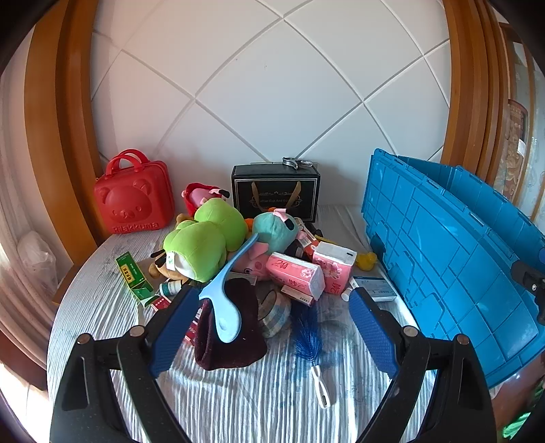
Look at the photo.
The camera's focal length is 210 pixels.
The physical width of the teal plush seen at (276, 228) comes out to 9.3 cm.
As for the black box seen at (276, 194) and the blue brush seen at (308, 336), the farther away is the black box.
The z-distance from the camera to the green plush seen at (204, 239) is 37.5 cm.
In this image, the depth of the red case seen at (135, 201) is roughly 54.3 cm.
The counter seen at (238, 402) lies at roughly 25.3 cm from the camera.
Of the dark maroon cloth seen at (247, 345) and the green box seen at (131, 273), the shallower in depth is the dark maroon cloth.
